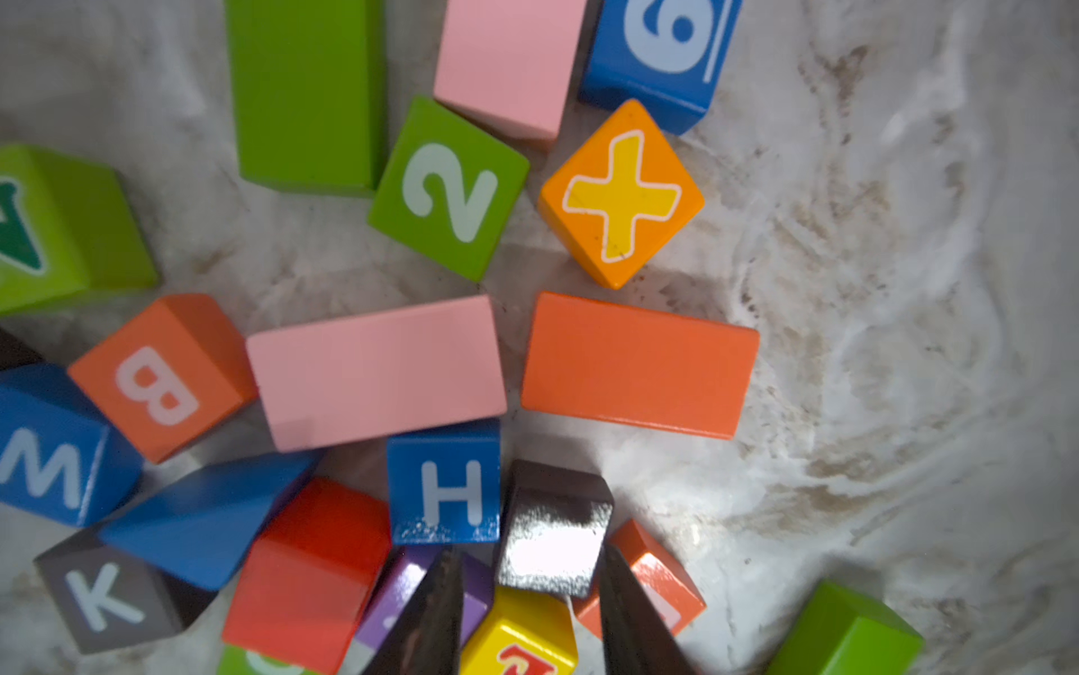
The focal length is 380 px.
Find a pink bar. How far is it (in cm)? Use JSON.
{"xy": [507, 50], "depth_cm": 8.2}
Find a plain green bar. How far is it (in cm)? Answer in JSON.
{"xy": [305, 50], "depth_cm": 8.0}
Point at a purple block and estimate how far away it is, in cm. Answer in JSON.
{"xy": [413, 561], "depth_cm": 10.7}
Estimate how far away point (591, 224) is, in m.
0.09
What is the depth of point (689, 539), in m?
0.13
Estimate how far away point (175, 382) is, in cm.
9.2
